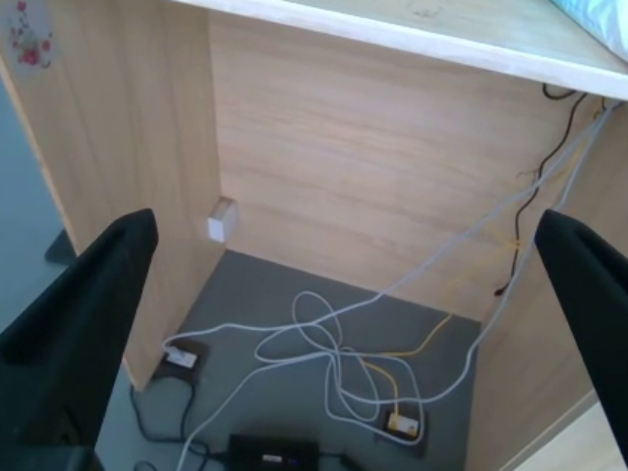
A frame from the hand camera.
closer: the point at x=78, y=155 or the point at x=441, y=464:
The point at x=78, y=155
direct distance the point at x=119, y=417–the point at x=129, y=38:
77.1cm
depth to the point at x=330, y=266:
124.5cm
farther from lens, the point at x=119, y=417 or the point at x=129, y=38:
The point at x=119, y=417
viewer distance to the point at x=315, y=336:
117.8cm
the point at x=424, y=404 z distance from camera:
109.7cm
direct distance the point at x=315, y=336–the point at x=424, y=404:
29.4cm
